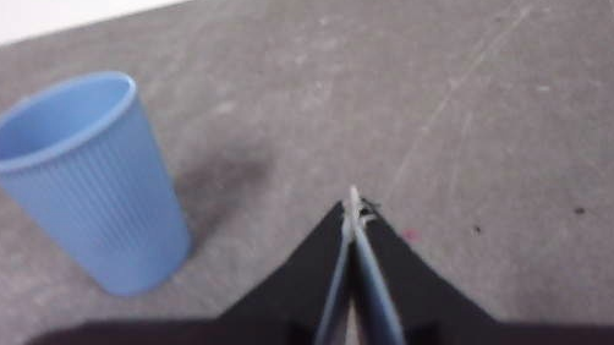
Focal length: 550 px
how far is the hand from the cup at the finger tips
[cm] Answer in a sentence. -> The cup is located 18.7 cm from the end effector's fingertips.
